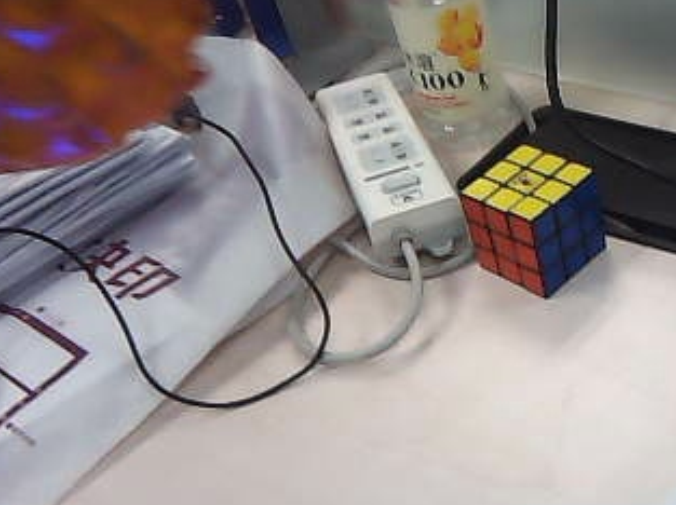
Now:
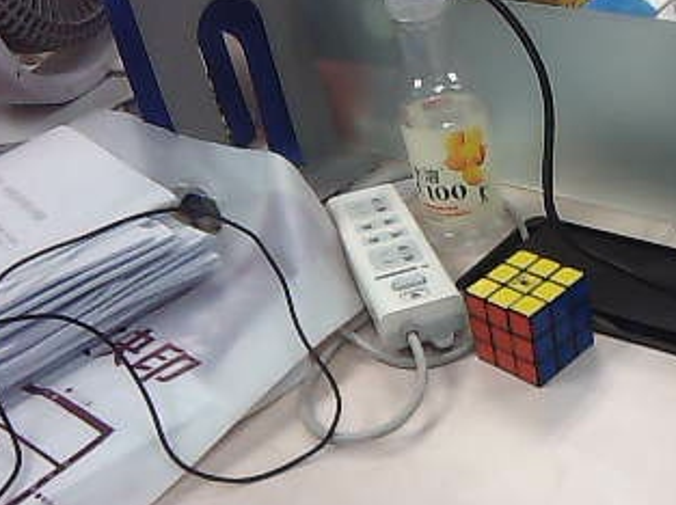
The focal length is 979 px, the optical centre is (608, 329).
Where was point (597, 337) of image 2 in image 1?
[610, 241]
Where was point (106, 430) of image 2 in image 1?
[80, 353]
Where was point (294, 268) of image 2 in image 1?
[277, 171]
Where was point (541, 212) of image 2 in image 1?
[547, 101]
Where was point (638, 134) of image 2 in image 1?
[654, 8]
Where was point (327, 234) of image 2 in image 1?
[313, 131]
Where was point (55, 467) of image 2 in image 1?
[26, 394]
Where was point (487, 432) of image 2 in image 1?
[489, 349]
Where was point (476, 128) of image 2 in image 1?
[471, 5]
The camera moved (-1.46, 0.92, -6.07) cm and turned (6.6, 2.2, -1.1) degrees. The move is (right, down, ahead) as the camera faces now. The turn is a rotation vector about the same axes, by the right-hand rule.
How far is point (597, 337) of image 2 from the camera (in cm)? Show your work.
In image 1: (610, 241)
Lens distortion: small
Without the rotation = (610, 241) rotated by (-6.6, -2.2, 1.1) degrees = (573, 354)
Disparity in x = 573 - 597 = -24 px
Pixels from centre = 573 - 608 = -35 px
Depth = (focal length * move right - pixels from centre * move ahead) / disparity = (979 * (-1.46) - (-35) * (-6.07)) / (-24) = (-1429.34 - 212.45) / (-24) = -1641.79 / (-24) = 68.4 cm
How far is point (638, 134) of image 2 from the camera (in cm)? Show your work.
In image 1: (654, 8)
Lens distortion: small
Without the rotation = (654, 8) rotated by (-6.6, -2.2, 1.1) degrees = (620, 130)
Disparity in x = 620 - 638 = -18 px
Pixels from centre = 620 - 608 = 12 px
Depth = (focal length * move right - pixels from centre * move ahead) / disparity = (979 * (-1.46) - 12 * (-6.07)) / (-18) = (-1429.34 - (-72.84)) / (-18) = -1356.5 / (-18) = 75.4 cm
